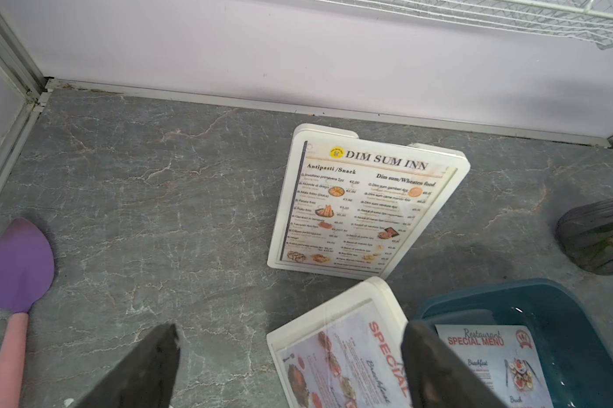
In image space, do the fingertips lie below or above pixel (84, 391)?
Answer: In the picture, the fingertips are above pixel (84, 391).
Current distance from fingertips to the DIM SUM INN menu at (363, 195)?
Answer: From the end effector fingertips to the DIM SUM INN menu at (363, 195) it is 9.1 inches.
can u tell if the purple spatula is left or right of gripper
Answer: The purple spatula lies to the gripper's left.
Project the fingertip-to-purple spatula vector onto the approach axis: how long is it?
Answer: Measured along the approach axis, the fingertips are short of the purple spatula by 8.3 inches.
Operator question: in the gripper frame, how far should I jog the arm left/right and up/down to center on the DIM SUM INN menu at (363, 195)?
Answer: The sideways and vertical offset from the gripper's axis to the DIM SUM INN menu at (363, 195) is 3.3 inches to the right and 2.7 inches down.
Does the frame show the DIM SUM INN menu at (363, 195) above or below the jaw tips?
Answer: In the frame, the DIM SUM INN menu at (363, 195) is above the jaw tips.
